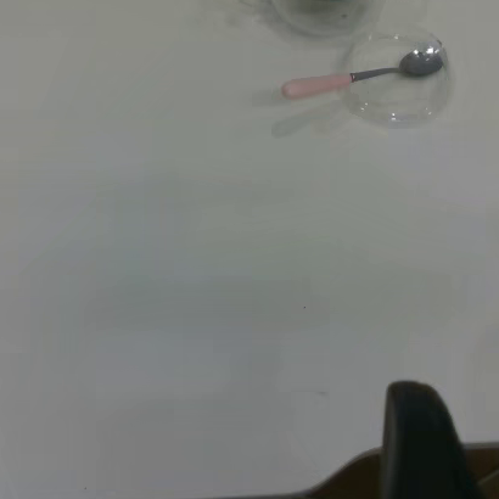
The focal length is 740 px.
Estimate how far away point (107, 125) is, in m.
0.556
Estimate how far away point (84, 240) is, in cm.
51.7
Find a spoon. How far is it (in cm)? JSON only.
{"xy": [420, 63], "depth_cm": 57.0}
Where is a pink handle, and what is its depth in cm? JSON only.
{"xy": [298, 88], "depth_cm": 56.9}
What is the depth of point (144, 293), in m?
0.500
